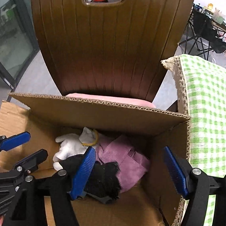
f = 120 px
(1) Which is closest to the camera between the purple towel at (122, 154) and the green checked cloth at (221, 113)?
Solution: the green checked cloth
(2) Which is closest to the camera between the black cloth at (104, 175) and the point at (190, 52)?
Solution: the black cloth at (104, 175)
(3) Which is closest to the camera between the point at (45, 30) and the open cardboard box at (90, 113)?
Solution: the open cardboard box at (90, 113)
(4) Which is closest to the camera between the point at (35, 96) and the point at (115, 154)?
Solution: the point at (35, 96)
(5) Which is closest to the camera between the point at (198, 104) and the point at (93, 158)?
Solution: the point at (93, 158)
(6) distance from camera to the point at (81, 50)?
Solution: 30.0cm
